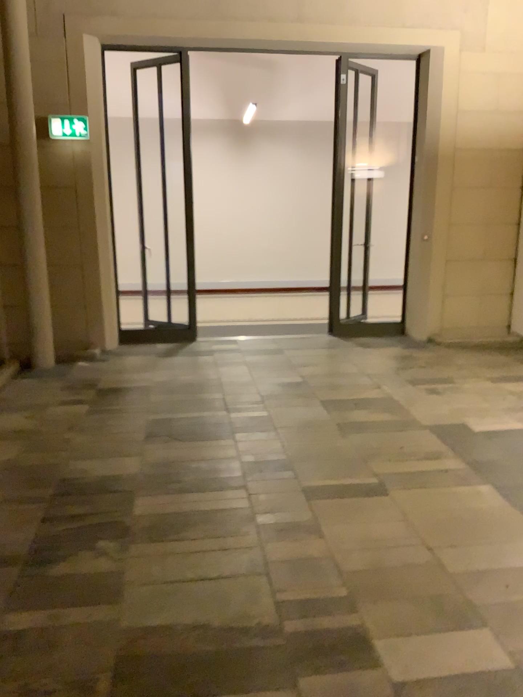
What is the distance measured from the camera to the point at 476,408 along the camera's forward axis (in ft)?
14.7

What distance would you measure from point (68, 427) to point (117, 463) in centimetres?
72

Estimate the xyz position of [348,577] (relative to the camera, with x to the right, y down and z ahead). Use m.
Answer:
(0.37, 0.99, 2.44)

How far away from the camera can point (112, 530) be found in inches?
110

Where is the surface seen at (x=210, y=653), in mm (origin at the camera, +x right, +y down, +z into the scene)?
(-176, 1084, 2025)

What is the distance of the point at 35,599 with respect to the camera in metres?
2.30

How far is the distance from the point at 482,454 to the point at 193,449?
182cm

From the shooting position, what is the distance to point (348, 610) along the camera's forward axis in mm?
2250

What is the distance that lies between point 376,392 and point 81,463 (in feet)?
8.16

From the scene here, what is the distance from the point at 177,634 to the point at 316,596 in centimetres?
56

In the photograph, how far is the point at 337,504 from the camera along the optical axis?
305 centimetres

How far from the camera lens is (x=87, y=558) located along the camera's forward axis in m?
2.57

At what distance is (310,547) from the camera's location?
8.72 feet

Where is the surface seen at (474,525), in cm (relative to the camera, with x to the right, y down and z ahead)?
(105, 90, 286)

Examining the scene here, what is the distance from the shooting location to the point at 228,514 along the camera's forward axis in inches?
116

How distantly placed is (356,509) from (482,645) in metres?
0.99

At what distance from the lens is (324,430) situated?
4.05 metres

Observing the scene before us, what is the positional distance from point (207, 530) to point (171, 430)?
4.31ft
